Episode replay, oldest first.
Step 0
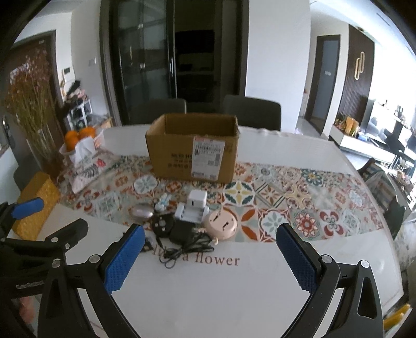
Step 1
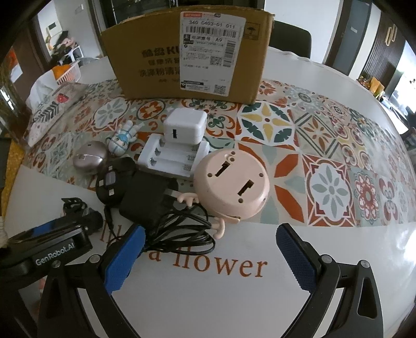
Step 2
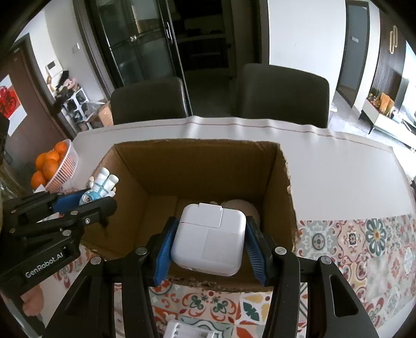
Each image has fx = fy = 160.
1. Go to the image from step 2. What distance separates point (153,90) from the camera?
48.0 cm
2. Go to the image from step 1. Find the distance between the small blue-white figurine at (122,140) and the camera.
17.7 cm
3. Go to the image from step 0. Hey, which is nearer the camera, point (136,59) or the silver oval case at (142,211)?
the silver oval case at (142,211)
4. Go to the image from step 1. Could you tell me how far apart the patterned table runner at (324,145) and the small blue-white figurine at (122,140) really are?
28.9 cm
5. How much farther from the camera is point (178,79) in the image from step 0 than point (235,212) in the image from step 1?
143.9 cm
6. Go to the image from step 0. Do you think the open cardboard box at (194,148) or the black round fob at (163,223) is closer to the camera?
the black round fob
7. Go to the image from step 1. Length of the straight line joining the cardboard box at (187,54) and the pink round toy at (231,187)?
17.4 cm
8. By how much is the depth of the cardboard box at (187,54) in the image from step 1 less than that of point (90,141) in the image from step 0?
28.5 cm
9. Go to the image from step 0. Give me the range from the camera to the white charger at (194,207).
38.0 cm
